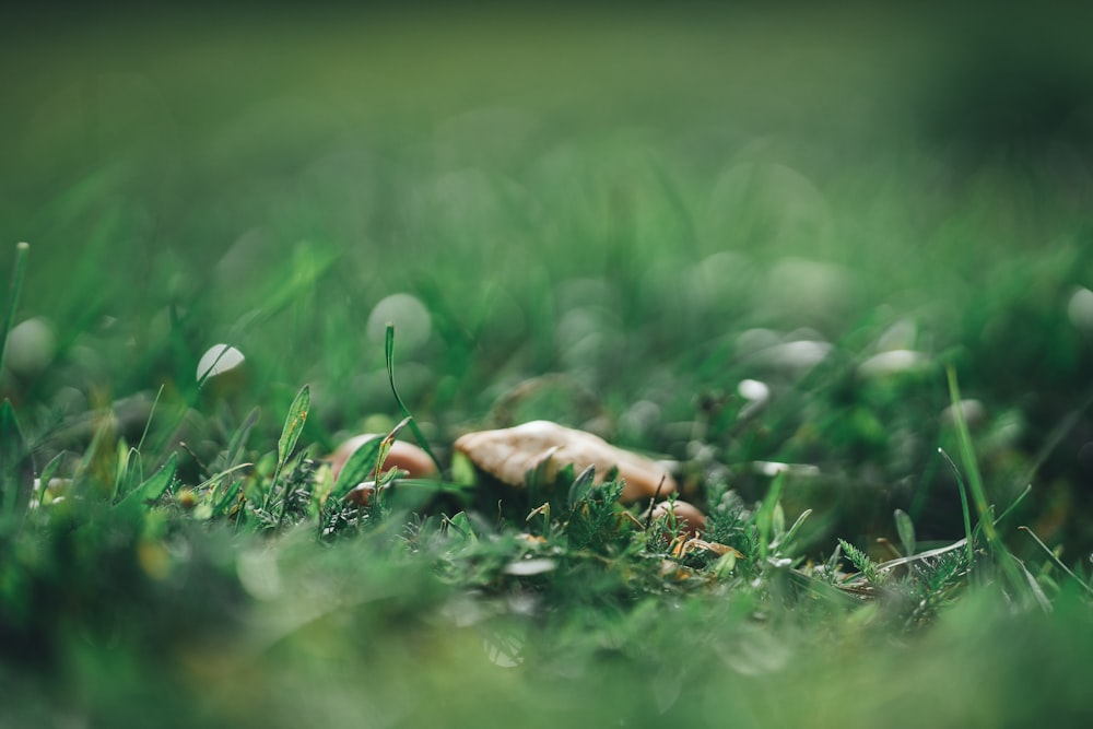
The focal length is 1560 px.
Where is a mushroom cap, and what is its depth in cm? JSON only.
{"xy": [562, 453], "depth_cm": 33.7}
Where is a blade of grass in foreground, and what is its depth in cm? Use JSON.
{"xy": [982, 496], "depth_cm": 32.4}
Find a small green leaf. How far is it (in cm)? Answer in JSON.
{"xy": [399, 399], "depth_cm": 33.1}
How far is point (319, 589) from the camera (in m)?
0.282
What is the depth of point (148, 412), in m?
0.373
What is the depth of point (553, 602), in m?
0.300
